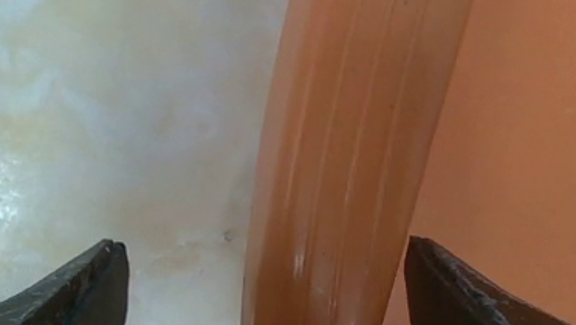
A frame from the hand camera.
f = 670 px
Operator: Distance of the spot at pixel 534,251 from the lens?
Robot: 9.3 inches
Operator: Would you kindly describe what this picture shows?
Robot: A glossy orange-brown band with lengthwise lines runs between a mottled cream surface and a plain orange one, with dark gripper tips at the bottom corners.
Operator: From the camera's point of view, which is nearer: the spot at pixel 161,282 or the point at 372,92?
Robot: The point at 372,92
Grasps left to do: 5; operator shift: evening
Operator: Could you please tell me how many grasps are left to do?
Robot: 5 grasps
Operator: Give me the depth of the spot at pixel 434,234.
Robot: 8.9 inches
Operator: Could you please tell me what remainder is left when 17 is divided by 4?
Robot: The remainder is 1.
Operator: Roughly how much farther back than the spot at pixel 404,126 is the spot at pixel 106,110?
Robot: 3.8 inches
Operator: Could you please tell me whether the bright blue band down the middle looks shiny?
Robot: It's shiny, but orange-brown, not blue.
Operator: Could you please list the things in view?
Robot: Glossy orange-brown band, mottled cream surface, plain orange surface, two dark gripper tips
